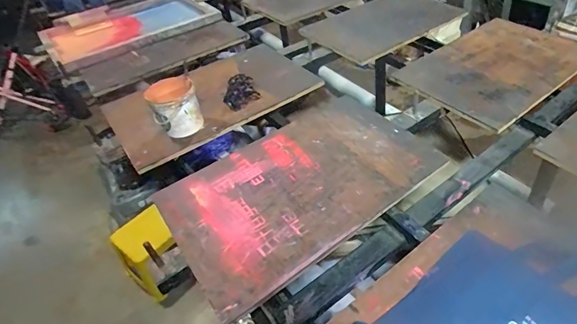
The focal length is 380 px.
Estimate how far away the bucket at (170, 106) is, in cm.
103.6
